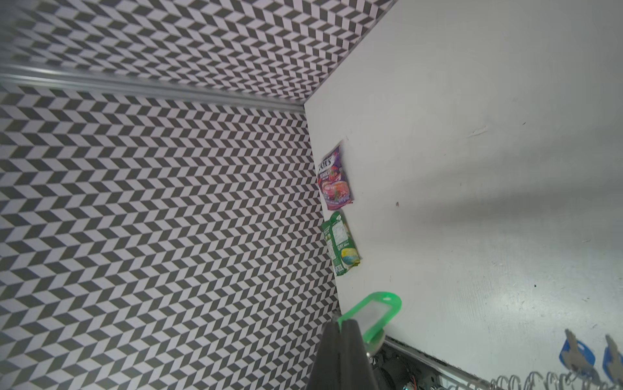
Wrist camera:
### Would you say pixel (x=583, y=169) lies more than 200 millimeters from where the camera is?
yep

### Would you say pixel (x=521, y=45) lies more than 700 millimeters from where the camera is?
nope

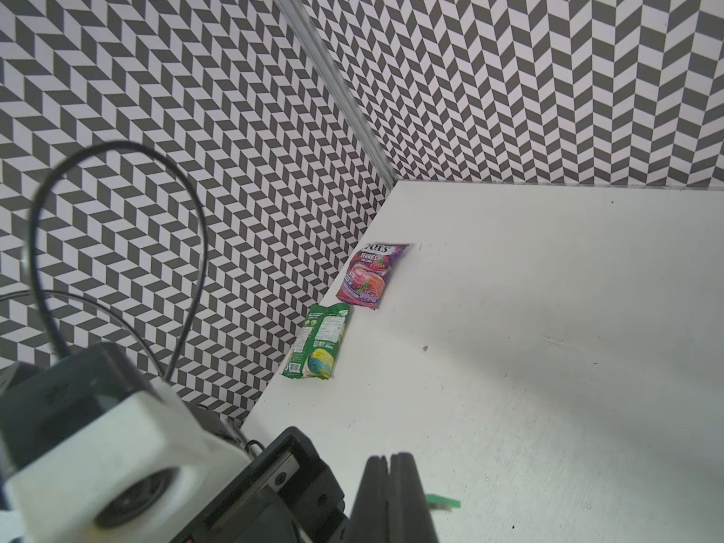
### Would you say pixel (x=423, y=514) lies more than 100 millimeters from where the camera is?
nope

### Would you say pixel (x=52, y=237) lies more than 200 millimeters from where the camera is?
yep

